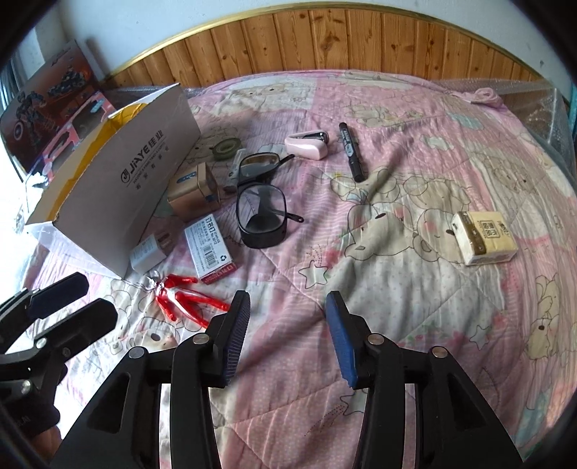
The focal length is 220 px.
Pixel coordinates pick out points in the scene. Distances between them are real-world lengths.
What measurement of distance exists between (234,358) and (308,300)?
0.339 ft

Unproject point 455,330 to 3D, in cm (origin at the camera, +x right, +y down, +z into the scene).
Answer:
(14.7, 7.9, 13.9)

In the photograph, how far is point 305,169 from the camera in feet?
0.888

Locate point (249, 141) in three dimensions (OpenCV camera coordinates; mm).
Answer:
(-58, -157, 330)

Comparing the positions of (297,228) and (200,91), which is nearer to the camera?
(297,228)

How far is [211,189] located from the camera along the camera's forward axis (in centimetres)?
23.5

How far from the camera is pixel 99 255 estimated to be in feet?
0.603

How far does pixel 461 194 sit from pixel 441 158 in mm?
75

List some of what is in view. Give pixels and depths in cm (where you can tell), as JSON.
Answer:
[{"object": "pink quilt", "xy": [396, 288], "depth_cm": 17.2}, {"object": "tissue pack", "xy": [483, 236]}]

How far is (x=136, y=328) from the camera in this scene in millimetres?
182

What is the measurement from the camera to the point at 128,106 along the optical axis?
0.306 m

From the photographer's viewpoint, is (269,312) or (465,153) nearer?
(269,312)

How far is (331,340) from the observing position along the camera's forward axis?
159mm

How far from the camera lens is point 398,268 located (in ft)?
0.595

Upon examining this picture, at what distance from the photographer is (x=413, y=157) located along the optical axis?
0.259m

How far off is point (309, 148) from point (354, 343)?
24.8 centimetres

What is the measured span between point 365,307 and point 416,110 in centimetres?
41.2

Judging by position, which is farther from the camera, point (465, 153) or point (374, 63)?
point (374, 63)
